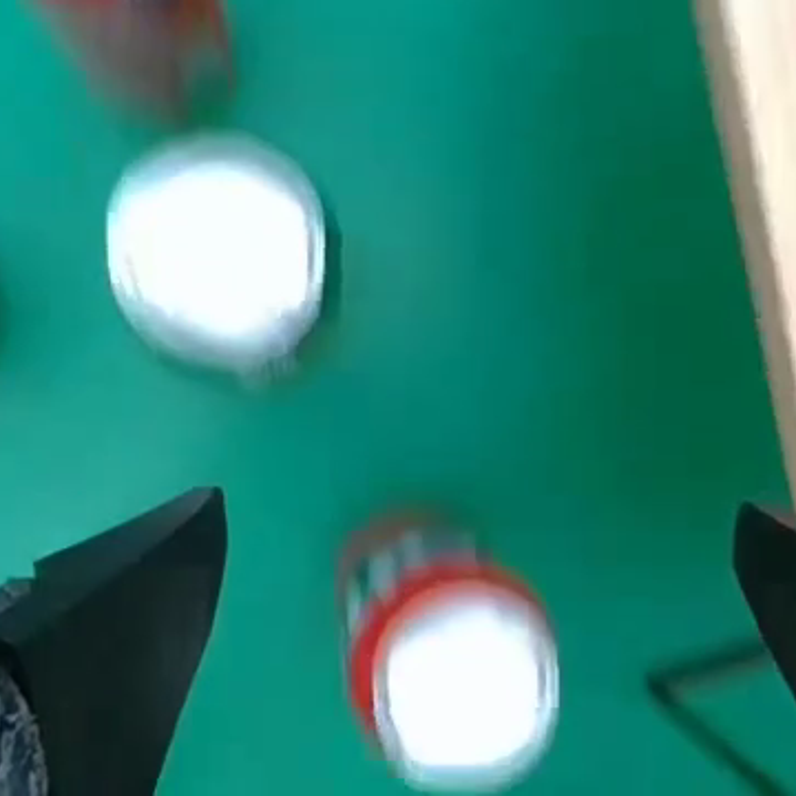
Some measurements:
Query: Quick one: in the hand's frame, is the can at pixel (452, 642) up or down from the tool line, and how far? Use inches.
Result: down 2.8
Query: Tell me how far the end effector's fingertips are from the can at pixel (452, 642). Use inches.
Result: 3.7
